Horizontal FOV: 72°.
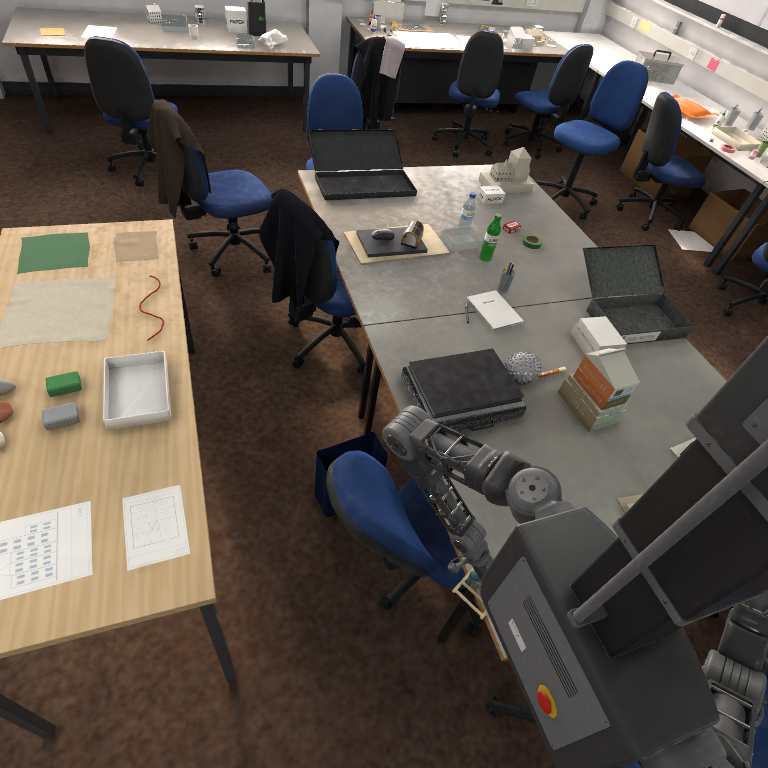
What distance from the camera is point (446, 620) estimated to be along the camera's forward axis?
2.105 m

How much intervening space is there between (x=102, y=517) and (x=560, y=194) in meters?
4.222

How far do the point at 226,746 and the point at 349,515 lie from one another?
3.287 ft

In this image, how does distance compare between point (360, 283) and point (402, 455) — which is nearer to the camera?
point (402, 455)

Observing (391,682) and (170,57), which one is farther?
(170,57)

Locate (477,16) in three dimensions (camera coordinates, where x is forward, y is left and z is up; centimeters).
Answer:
(538.3, -95.2, 374.0)

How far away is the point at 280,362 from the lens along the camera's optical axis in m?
2.923

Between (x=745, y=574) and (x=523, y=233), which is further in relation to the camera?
(x=523, y=233)

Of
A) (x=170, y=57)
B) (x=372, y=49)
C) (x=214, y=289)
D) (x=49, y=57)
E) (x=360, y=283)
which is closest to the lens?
(x=360, y=283)

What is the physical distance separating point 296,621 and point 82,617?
3.157 ft

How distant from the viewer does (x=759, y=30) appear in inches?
166.69

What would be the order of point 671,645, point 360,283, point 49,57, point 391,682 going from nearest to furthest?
1. point 671,645
2. point 391,682
3. point 360,283
4. point 49,57

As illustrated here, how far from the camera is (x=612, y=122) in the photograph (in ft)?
13.702

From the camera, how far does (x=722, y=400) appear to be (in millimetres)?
488

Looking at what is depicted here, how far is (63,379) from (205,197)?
66.78 inches

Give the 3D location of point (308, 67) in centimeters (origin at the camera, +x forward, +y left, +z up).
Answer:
(449.7, 64.2, 269.1)

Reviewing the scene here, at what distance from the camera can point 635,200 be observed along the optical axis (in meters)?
4.542

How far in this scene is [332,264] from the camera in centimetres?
233.8

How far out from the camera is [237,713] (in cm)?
181.0

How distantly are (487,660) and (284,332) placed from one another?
198.1 centimetres

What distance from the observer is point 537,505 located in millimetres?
973

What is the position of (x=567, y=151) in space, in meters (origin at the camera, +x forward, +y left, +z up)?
(5.354, -1.857, 2.353)

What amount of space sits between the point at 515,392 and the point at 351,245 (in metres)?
1.121
